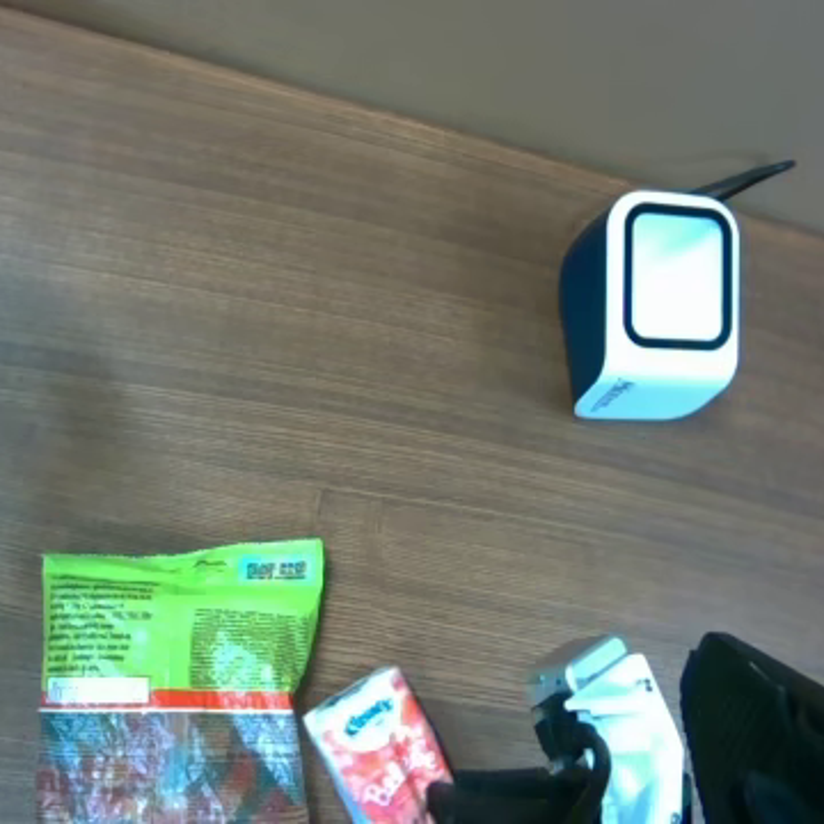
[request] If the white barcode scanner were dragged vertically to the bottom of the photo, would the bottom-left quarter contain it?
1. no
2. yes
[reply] 1
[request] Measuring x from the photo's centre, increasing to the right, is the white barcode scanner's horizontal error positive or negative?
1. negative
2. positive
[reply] 2
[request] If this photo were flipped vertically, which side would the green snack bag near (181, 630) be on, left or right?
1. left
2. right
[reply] 1
